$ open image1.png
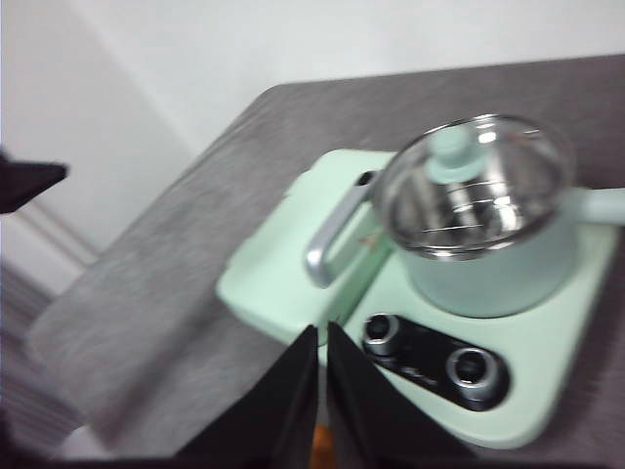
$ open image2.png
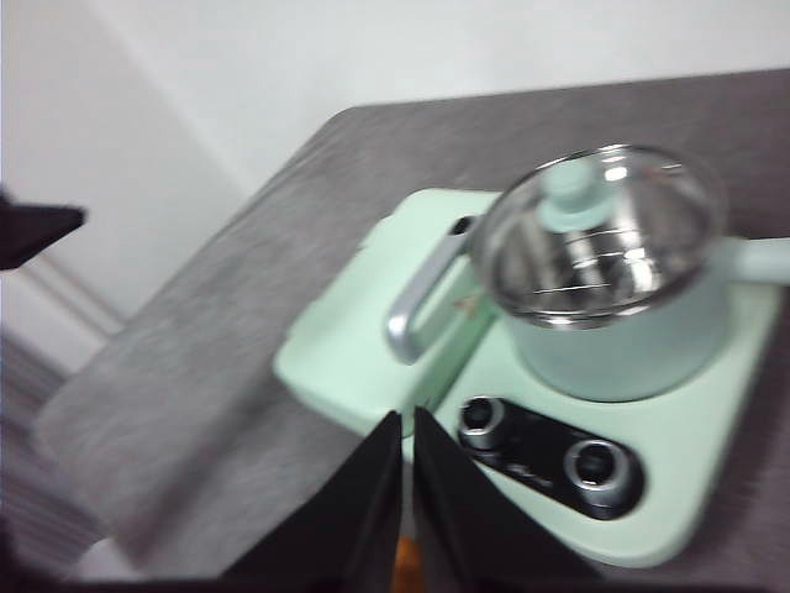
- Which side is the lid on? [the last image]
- right
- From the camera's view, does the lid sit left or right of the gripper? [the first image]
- right
